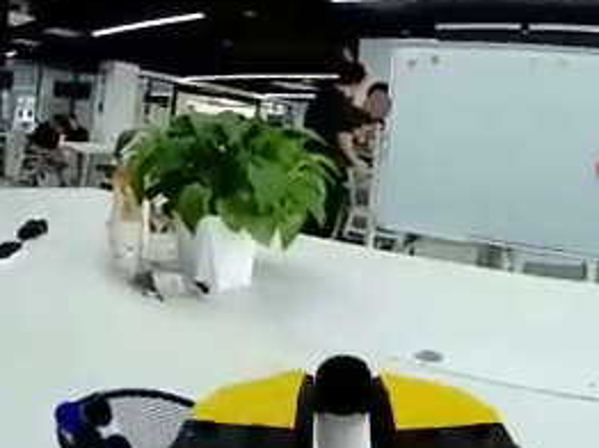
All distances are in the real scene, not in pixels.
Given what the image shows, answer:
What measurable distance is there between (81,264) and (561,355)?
32.91 inches

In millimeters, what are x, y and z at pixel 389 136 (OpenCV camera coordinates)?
(287, -277, 1493)

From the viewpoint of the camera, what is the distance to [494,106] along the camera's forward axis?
1.299 metres

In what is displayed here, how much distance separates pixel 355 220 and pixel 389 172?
2237 mm

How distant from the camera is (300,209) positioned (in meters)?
0.830

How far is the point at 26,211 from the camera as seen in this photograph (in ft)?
4.277

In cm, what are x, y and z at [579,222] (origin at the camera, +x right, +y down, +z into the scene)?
(77.9, 1.8, 119.1)

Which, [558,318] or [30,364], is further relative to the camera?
[558,318]

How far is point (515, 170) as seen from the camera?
1.286 meters

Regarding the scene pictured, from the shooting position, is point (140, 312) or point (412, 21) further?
point (412, 21)

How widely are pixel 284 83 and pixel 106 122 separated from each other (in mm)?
2149

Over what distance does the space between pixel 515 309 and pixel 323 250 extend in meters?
0.550

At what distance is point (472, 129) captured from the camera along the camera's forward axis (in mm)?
1346

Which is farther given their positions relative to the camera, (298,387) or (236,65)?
(236,65)

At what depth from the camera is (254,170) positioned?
729 millimetres

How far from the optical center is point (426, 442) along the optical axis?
80 mm

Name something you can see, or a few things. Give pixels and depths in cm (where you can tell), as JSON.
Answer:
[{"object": "pen holder", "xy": [117, 428]}, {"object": "whiteboard", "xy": [529, 149], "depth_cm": 125.6}]

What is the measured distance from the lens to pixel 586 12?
3.777 metres
